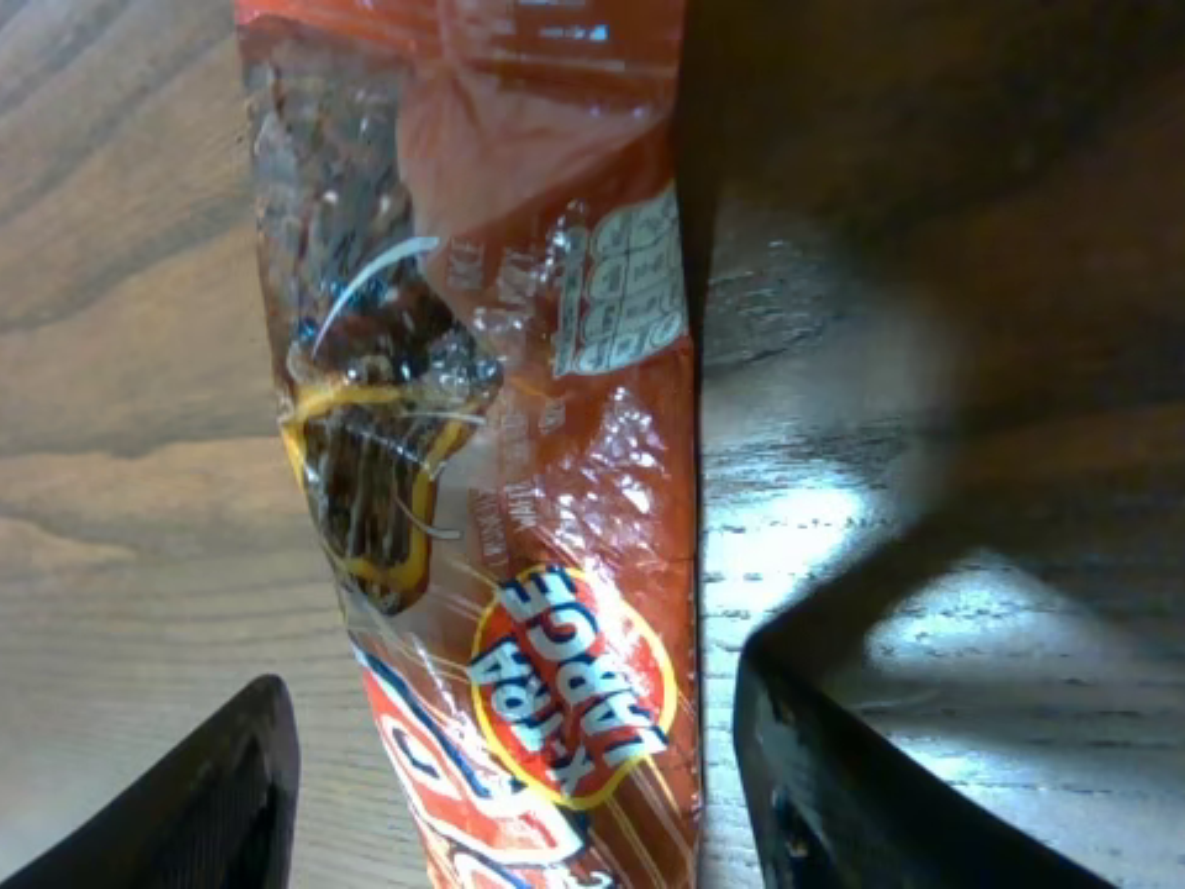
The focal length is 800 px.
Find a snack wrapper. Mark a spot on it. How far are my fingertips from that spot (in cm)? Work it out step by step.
Where the fingertips would meet: at (497, 735), depth ≈ 9.5 cm
Snack wrapper: at (460, 137), depth ≈ 6.8 cm
Forward = object depth − fingertip depth = 6.8 − 9.5 = -2.7 cm
Right of the fingertips ≈ -0.3 cm
Down from the fingertips ≈ -6.1 cm
Straight-line distance = √(forward² + right² + down²) = √((-2.7)² + (-0.3)² + (-6.1)²) = 6.7 cm
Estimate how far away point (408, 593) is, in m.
0.08
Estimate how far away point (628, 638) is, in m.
0.08
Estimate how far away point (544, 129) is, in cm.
6.6
